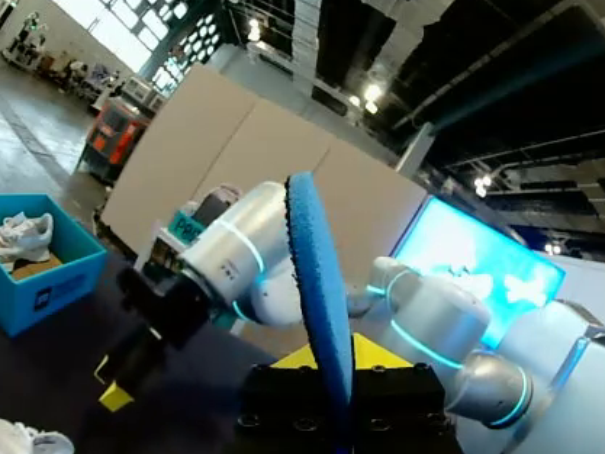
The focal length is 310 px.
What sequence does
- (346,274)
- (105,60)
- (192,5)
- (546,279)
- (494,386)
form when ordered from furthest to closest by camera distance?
(192,5)
(105,60)
(346,274)
(546,279)
(494,386)

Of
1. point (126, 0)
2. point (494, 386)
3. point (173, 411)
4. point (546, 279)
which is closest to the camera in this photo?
point (494, 386)

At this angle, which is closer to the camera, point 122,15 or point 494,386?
point 494,386

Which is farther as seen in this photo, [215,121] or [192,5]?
[192,5]

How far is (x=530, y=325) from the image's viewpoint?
0.45 m

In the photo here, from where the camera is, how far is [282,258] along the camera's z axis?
0.43m

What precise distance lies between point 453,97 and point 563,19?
122.96 inches

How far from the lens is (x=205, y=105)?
2456 millimetres

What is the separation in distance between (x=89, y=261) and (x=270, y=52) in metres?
8.30

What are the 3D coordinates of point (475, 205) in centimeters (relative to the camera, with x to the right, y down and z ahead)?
(462.7, -57.2, 732.9)

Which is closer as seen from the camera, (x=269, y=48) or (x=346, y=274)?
(x=346, y=274)

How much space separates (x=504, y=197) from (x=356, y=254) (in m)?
6.65

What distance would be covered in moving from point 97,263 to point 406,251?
5.817 ft

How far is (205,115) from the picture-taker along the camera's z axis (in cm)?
245.4

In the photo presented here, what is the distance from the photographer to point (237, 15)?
6.86 m

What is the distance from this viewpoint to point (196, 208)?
75.95 inches

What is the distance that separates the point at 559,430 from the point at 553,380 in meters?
0.11

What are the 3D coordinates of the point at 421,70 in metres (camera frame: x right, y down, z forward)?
(2.266, -3.112, 5.161)

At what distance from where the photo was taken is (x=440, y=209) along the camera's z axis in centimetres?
186.3

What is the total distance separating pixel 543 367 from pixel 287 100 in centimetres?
841.6

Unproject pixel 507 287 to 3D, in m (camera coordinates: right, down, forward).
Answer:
(1.202, 0.379, 1.509)

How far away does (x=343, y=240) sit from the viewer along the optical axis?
2.24 metres

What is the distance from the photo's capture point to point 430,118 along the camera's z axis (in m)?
6.23
